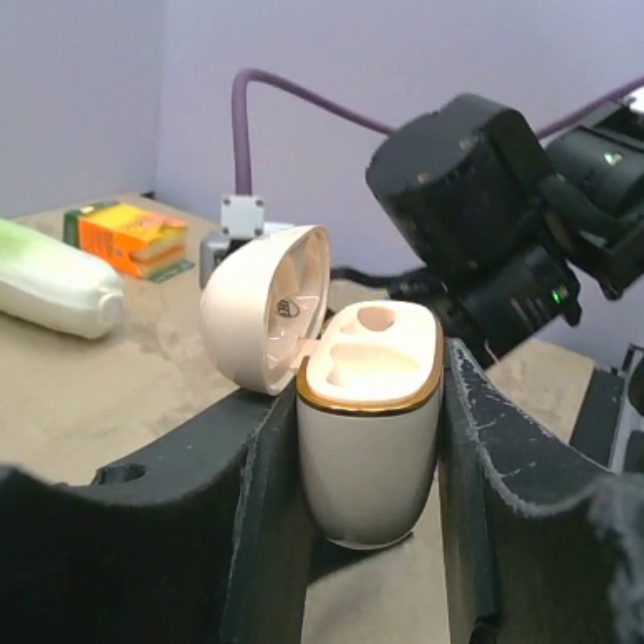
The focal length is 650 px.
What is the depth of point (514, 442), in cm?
8.8
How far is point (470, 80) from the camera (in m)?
0.76
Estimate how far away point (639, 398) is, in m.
0.47
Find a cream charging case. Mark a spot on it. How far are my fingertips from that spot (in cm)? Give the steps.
Where the fingertips would meet: pixel (380, 358), depth ≈ 14.8 cm
Cream charging case: pixel (370, 371), depth ≈ 11.0 cm
Forward = object depth − fingertip depth = 11.0 − 14.8 = -3.8 cm
Right of the fingertips ≈ 0.0 cm
Down from the fingertips ≈ -0.4 cm
Total distance = √(forward² + right² + down²) = √((-3.8)² + 0.0² + (-0.4)²) = 3.8 cm
